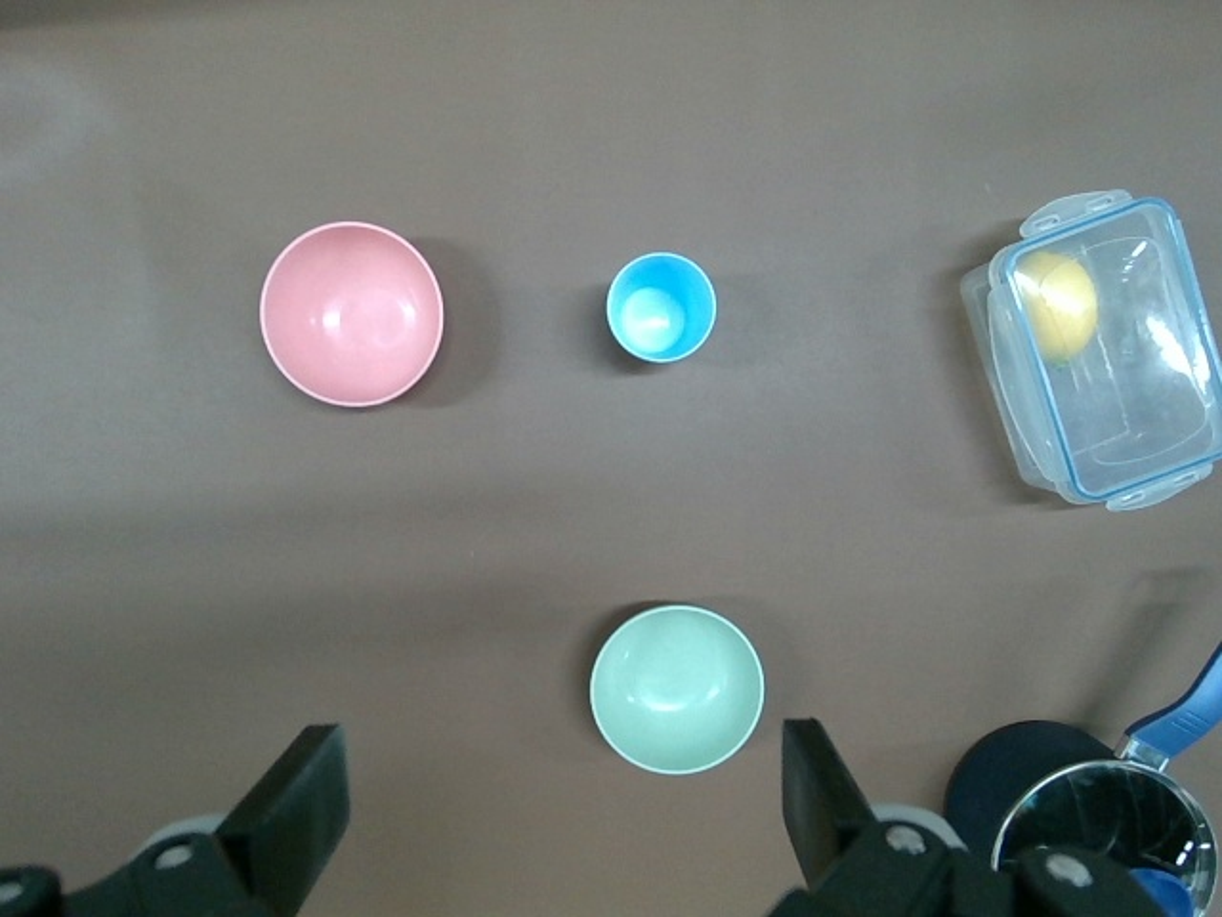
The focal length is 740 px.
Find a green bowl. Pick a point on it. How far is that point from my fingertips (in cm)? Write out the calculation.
Where the fingertips would meet: at (566, 730), depth ≈ 16.4 cm
Green bowl: at (678, 686), depth ≈ 61.7 cm
Ahead = object depth - fingertip depth = 61.7 - 16.4 = 45.3 cm
Right of the fingertips ≈ 6.4 cm
Down from the fingertips ≈ 12.8 cm
Distance = √(ahead² + right² + down²) = √(45.3² + 6.4² + 12.8²) = 47.5 cm
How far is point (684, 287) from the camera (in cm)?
56.5
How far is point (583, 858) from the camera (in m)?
0.64
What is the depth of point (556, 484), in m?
0.61
